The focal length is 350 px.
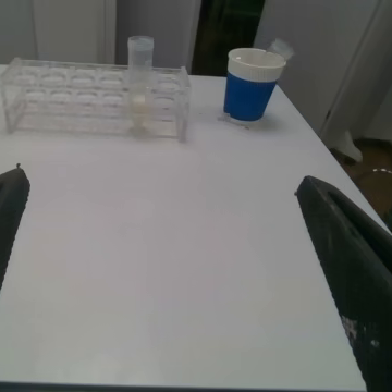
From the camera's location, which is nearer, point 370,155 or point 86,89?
point 86,89

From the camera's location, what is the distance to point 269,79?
50.0 centimetres

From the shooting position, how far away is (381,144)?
206.0 centimetres

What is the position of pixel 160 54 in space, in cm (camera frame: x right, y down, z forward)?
(-12.6, -49.0, 123.0)

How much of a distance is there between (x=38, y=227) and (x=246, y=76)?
13.14 inches

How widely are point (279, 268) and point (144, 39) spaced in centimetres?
31.3

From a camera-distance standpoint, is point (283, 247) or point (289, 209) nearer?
point (283, 247)

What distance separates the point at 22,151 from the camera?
407mm

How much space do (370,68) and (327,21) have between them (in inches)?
12.77

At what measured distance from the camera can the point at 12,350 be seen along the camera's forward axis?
0.759 ft

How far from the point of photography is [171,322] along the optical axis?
27.4 cm

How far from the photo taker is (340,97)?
163.2 cm

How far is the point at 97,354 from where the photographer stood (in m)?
0.243

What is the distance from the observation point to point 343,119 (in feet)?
5.787

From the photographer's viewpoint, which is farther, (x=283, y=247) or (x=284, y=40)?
(x=284, y=40)

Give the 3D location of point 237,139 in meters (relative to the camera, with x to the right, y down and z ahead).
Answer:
(0.055, -0.077, 0.504)

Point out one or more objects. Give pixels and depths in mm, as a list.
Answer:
- cup (254,84): 497 mm

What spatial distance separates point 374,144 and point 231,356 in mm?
2044
